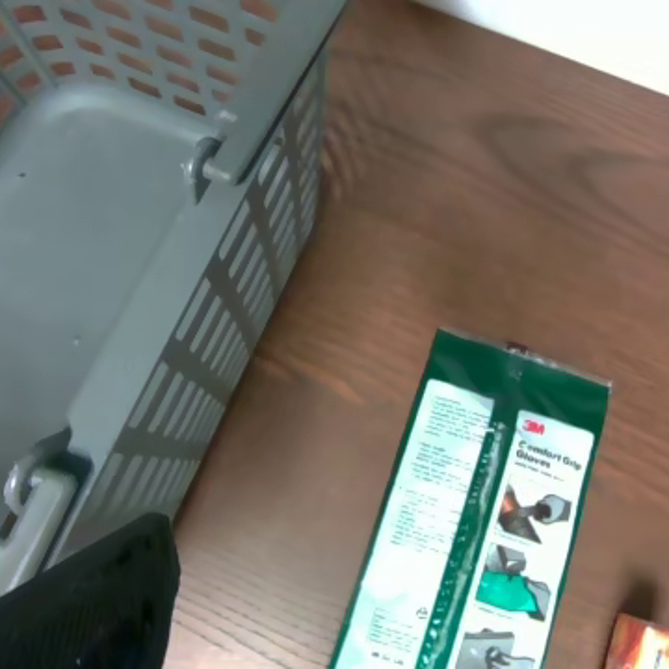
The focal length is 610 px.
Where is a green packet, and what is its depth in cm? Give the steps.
Position in the image: (459, 591)
Opposite edges: (385, 496), (569, 554)
Size in the image = sqrt((569 - 385)**2 + (554 - 496)**2) = 193 px
Physical size ~ 13.5 cm
Distance = focal length * physical size / size in the image = 610 * 13.5 / 193 = 42.7 cm
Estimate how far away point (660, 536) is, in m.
0.437
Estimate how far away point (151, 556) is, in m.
0.091
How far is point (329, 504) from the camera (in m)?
0.421
